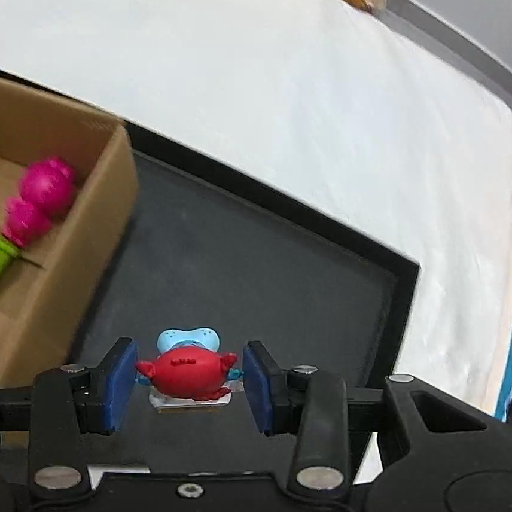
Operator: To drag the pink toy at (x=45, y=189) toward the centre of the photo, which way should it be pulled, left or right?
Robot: right
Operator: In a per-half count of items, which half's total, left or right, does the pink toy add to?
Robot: left
